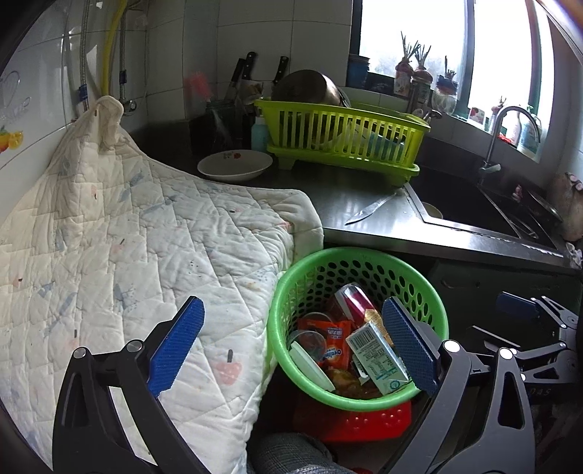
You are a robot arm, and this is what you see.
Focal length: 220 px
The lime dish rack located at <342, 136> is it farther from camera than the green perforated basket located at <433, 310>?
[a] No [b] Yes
b

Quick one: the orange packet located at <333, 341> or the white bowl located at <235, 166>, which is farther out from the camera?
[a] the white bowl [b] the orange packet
a

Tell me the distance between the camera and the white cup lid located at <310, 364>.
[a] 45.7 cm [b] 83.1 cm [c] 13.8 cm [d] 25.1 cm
d

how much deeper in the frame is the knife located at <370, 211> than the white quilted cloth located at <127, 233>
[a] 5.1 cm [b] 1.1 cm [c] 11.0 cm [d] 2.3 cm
c

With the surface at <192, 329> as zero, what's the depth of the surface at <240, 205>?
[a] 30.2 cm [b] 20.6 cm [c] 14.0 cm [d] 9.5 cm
a

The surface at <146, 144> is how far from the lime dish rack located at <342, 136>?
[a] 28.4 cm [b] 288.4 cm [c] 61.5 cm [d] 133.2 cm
c

